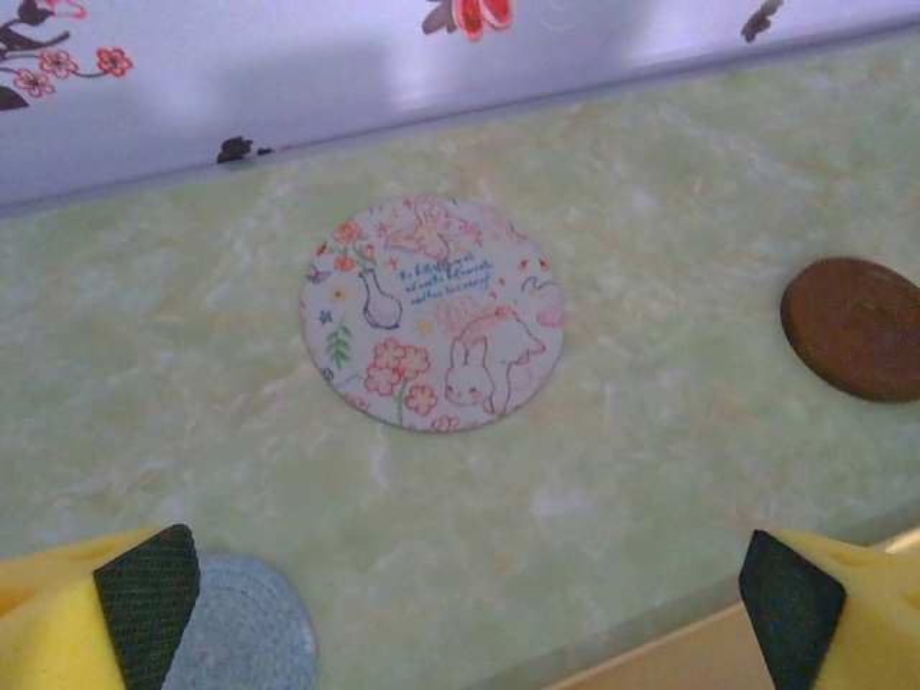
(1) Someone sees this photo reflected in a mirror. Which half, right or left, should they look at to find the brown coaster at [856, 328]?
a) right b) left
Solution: b
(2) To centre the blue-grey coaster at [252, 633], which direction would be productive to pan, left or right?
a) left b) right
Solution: a
